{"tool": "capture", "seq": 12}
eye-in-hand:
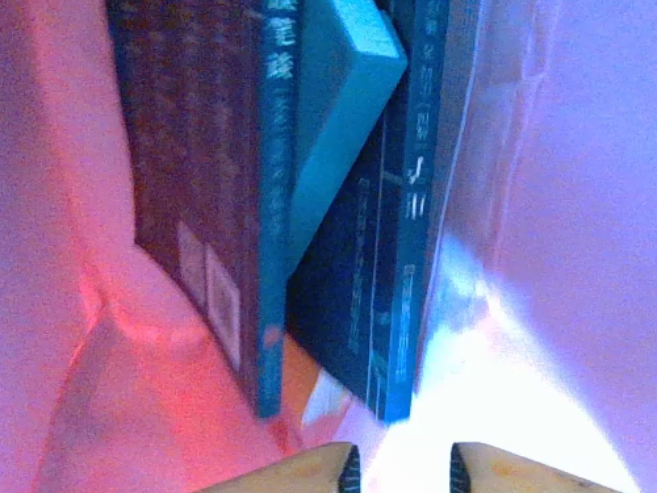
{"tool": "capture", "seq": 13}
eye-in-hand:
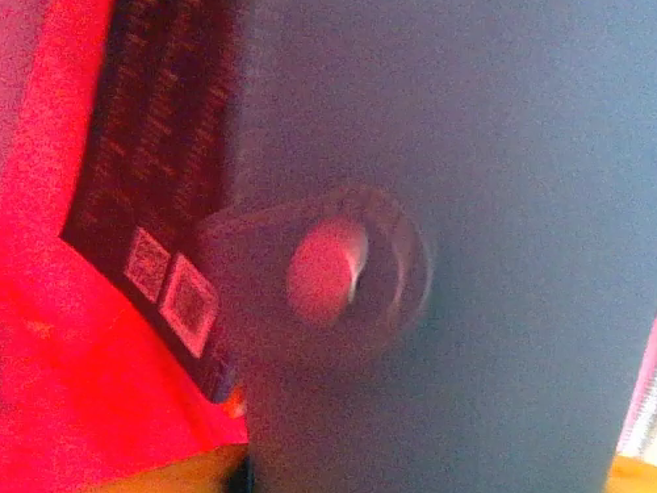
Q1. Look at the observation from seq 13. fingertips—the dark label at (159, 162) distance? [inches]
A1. Approximately 6.7 in.

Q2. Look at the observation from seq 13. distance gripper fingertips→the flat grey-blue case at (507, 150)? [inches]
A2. Close to 2.4 in.

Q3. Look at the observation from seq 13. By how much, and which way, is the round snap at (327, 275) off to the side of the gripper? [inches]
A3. It's 0.4 in to the left.

